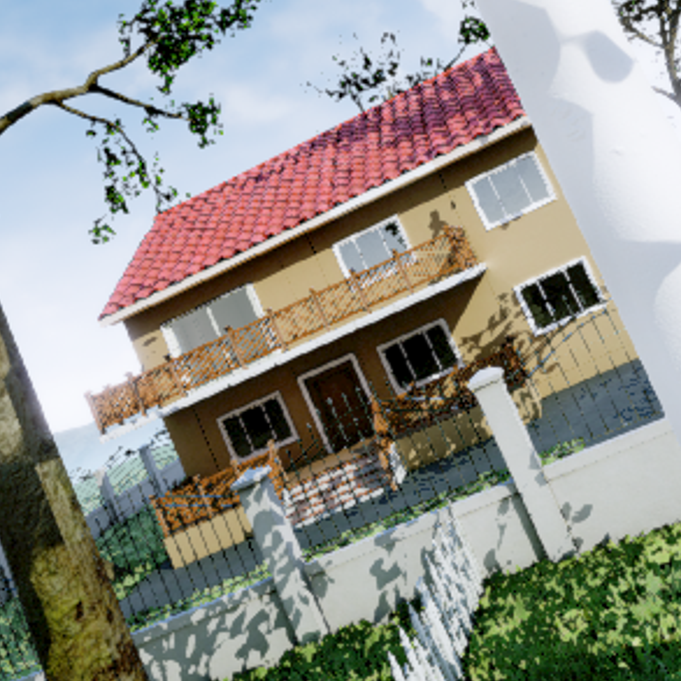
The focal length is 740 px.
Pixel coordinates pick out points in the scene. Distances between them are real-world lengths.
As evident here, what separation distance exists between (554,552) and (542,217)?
11160mm

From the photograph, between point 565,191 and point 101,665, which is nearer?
point 565,191

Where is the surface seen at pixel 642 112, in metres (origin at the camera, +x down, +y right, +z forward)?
(-0.41, 0.54, 1.23)

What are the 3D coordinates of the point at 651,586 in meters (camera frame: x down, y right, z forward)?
(2.41, 3.17, 7.68)

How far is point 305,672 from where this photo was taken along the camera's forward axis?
954cm

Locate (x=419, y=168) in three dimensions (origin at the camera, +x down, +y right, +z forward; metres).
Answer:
(-4.51, 2.09, 18.59)

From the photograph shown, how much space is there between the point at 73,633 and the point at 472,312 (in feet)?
45.7

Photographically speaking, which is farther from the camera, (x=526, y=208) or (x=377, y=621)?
(x=526, y=208)

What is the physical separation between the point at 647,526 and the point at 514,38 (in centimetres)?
892

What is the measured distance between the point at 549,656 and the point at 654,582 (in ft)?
4.44

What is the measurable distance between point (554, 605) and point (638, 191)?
7.81 metres

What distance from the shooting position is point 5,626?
22673mm

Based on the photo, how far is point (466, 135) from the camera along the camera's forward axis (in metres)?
18.5

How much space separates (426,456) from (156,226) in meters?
13.0

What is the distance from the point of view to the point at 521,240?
18.8 m

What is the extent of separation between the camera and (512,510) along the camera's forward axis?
950cm

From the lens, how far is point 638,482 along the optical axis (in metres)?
9.02

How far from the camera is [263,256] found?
20.8m

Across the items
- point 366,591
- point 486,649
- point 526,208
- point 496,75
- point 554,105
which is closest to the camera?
point 554,105

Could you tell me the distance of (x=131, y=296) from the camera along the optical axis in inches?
856

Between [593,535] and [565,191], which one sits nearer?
[565,191]

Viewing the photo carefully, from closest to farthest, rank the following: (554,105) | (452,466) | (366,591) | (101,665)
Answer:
(554,105)
(101,665)
(366,591)
(452,466)

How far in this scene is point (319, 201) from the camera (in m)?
19.8
